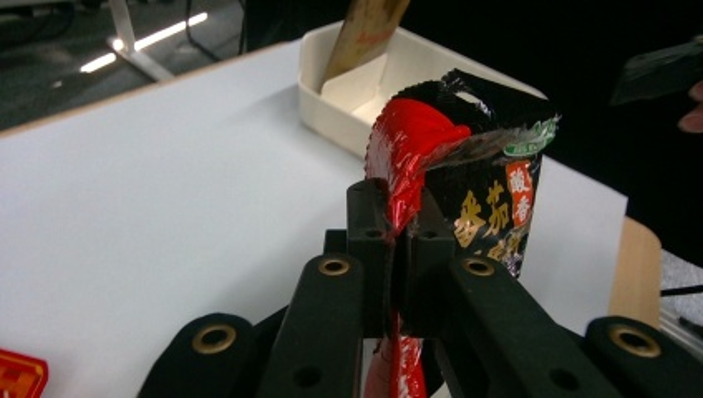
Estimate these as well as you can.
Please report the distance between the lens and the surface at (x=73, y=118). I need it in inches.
That's 13.6 in.
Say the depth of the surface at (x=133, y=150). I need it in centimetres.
Approximately 33.2 cm.
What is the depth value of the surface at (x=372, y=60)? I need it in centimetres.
That's 41.1 cm.
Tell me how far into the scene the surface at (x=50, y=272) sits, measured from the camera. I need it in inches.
That's 9.4 in.
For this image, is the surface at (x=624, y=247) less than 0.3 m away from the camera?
No
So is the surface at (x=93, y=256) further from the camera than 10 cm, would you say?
Yes
